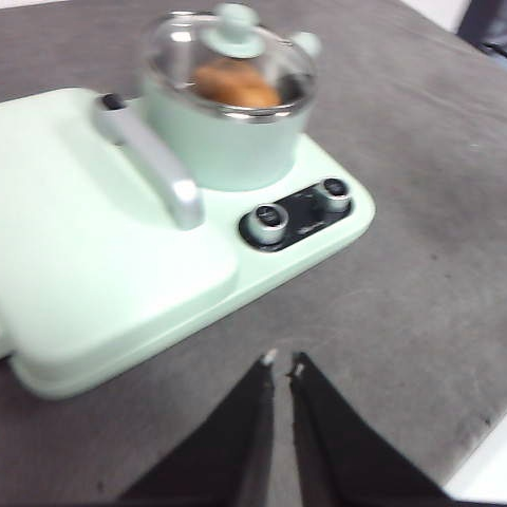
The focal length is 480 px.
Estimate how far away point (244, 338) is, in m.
0.42
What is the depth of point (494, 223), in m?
0.60
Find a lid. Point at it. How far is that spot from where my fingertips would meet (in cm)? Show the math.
Where the fingertips would meet: pixel (287, 369), depth ≈ 12.3 cm
Lid: pixel (241, 53), depth ≈ 40.9 cm
Forward = object depth - fingertip depth = 40.9 - 12.3 = 28.6 cm
Right of the fingertips ≈ -3.7 cm
Down from the fingertips ≈ -20.0 cm
Straight-line distance = √(forward² + right² + down²) = √(28.6² + (-3.7)² + (-20.0)²) = 35.1 cm
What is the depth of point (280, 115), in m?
0.40
